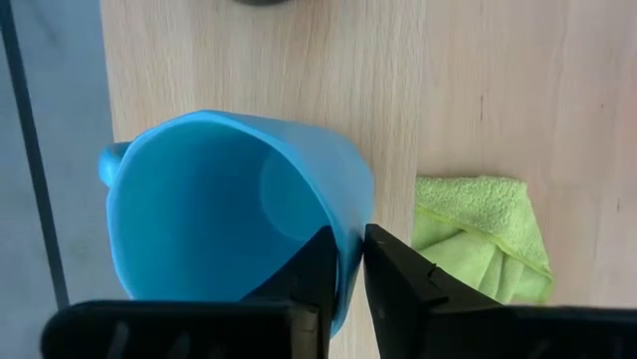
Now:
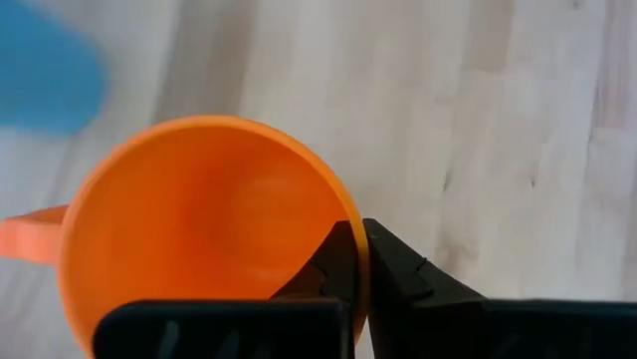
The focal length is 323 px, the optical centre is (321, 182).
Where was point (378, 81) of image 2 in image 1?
[583, 50]
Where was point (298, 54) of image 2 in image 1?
[475, 35]
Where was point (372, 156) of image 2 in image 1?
[579, 142]
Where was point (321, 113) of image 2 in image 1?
[512, 102]
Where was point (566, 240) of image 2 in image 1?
out of view
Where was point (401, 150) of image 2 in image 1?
[616, 130]
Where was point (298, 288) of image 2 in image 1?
on the gripper
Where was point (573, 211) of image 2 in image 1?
out of view
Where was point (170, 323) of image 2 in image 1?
on the gripper
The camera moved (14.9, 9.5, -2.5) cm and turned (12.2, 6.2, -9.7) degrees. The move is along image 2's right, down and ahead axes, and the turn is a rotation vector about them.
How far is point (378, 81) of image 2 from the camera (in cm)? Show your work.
Match in image 1: (583, 50)
Lens distortion: small
Without the rotation = (583, 50) rotated by (-12.2, -6.2, 9.7) degrees = (530, 168)
Disparity in x = 530 - 378 = 152 px
Pixels from centre = 530 - 321 = 209 px
Depth = (focal length * move right - pixels from centre * move ahead) / disparity = (323 * 14.9 - 209 * (-2.5)) / 152 = (4812.7 - (-522.5)) / 152 = 5335.2 / 152 = 35.1 cm
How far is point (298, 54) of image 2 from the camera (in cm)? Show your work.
Match in image 1: (475, 35)
Lens distortion: small
Without the rotation = (475, 35) rotated by (-12.2, -6.2, 9.7) degrees = (441, 138)
Disparity in x = 441 - 298 = 143 px
Pixels from centre = 441 - 321 = 120 px
Depth = (focal length * move right - pixels from centre * move ahead) / disparity = (323 * 14.9 - 120 * (-2.5)) / 143 = (4812.7 - (-300)) / 143 = 5112.7 / 143 = 35.8 cm
